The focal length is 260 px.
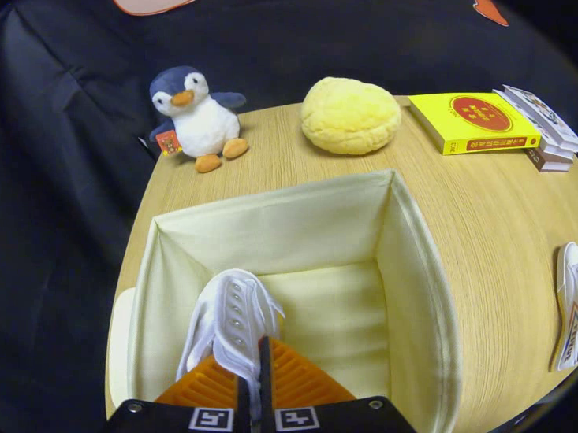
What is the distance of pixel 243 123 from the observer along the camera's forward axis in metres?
0.541

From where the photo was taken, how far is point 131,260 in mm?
381

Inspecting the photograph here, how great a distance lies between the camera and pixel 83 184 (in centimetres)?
63.4

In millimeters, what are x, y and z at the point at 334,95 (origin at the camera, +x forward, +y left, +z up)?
(348, -74, 209)

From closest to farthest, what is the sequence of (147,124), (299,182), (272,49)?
(299,182) < (272,49) < (147,124)

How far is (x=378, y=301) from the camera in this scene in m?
0.269

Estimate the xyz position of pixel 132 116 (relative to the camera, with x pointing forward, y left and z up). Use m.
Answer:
(0.637, 0.466, 0.372)

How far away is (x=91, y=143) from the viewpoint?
61.1cm

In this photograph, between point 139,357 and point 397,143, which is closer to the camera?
point 139,357

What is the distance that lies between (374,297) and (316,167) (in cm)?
25.6

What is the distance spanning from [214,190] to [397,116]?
34.3 cm

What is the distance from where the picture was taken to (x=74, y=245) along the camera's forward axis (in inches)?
24.31

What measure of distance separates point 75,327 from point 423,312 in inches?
34.33

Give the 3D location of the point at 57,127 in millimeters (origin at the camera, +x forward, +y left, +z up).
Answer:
(486, 655, 326)

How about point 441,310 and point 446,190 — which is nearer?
point 441,310

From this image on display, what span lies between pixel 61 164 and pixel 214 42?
607 mm

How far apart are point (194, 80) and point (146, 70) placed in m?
0.367

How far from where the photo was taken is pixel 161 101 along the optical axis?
342mm

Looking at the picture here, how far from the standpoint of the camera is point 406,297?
0.598 feet

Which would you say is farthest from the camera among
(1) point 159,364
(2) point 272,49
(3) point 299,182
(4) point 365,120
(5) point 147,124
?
(5) point 147,124

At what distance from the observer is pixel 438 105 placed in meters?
0.407

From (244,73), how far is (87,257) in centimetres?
80.6

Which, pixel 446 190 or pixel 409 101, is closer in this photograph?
pixel 446 190
